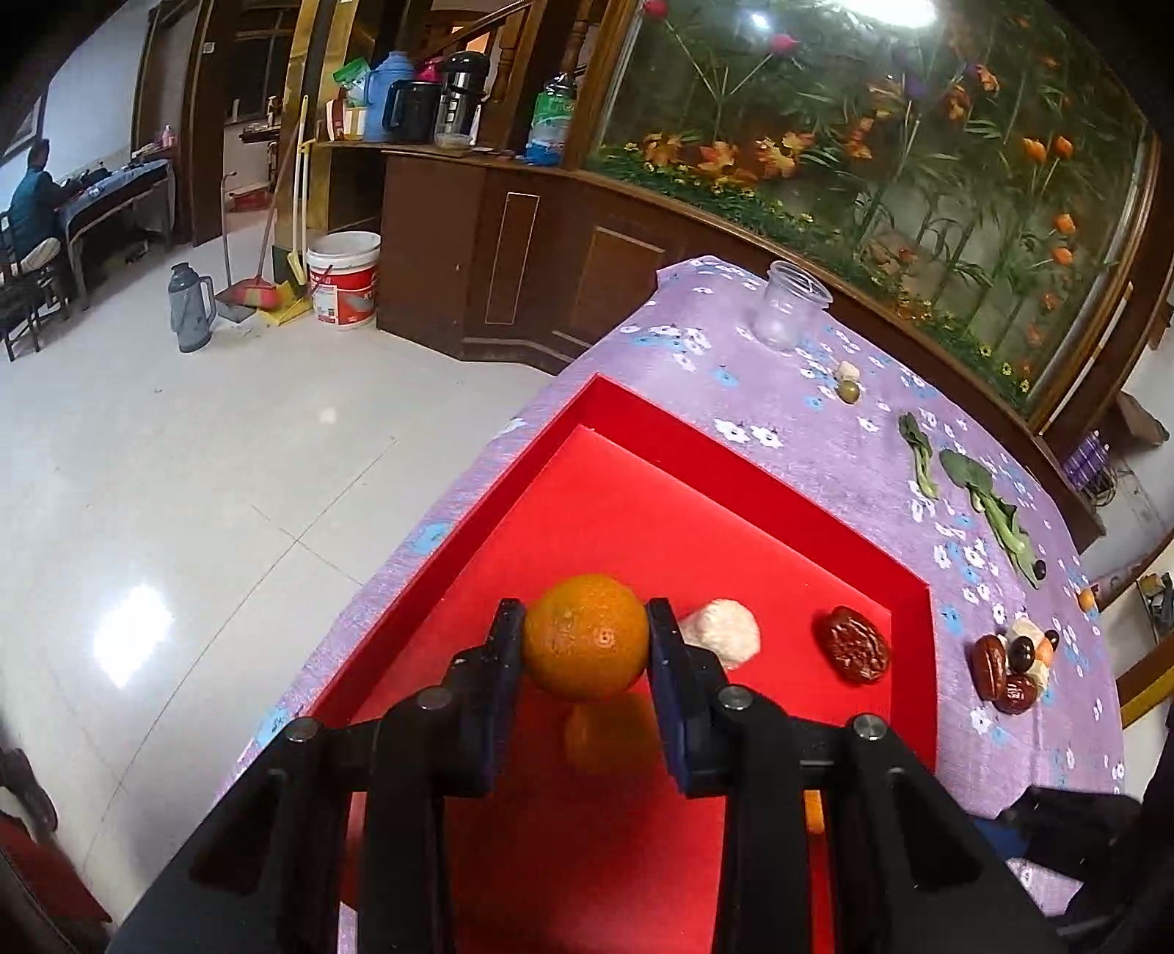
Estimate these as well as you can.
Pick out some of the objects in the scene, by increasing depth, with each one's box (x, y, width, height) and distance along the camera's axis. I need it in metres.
- white garlic bulb: [679, 599, 81, 72]; 0.150 m
- brown dried date: [814, 606, 76, 76]; 0.182 m
- red tray: [311, 377, 625, 577]; 0.222 m
- clear plastic jar: [751, 260, 81, 92]; 0.401 m
- green leafy vegetable: [898, 412, 41, 87]; 0.412 m
- white plastic bucket: [306, 231, 75, 98]; 1.322 m

